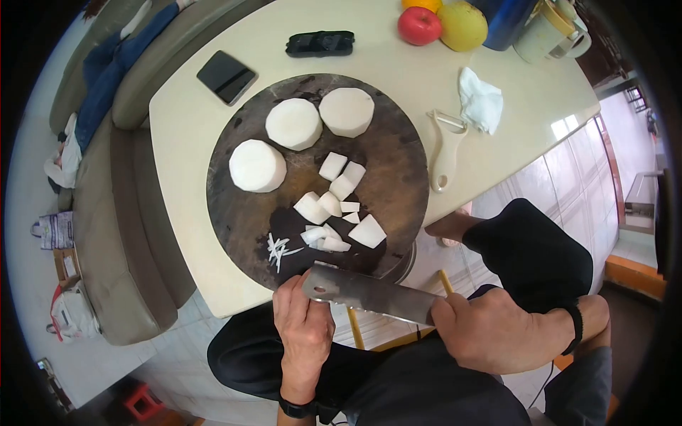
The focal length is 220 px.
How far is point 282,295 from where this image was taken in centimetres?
23.1

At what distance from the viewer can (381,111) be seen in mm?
247

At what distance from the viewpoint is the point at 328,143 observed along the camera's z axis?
0.26m

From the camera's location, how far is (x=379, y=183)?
0.838ft

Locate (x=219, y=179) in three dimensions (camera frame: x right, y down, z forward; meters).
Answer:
(-0.177, -0.066, 0.282)

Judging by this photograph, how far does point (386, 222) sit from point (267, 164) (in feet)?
0.51

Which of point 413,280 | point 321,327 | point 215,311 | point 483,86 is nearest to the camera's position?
point 321,327

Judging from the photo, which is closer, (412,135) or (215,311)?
(412,135)

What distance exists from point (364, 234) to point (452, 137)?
7.35 inches

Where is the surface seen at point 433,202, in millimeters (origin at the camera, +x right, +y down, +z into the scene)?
(133, -31, 287)

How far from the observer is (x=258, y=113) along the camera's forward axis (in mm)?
267

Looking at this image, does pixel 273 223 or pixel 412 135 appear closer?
pixel 412 135

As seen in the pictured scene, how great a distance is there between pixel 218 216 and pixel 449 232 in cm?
50.6

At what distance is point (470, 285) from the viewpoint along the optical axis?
0.74m

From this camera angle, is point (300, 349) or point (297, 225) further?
point (297, 225)

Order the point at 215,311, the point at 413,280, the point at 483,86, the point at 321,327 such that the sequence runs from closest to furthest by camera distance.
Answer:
the point at 321,327
the point at 483,86
the point at 215,311
the point at 413,280

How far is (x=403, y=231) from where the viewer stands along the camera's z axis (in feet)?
0.84

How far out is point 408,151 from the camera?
247mm

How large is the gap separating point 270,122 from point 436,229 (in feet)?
1.57

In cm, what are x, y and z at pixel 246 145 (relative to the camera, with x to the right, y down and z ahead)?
(-11.2, -9.5, 23.4)

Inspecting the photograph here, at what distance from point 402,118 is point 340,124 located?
87 mm

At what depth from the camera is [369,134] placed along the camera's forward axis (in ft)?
0.82

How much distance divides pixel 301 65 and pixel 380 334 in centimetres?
91.1
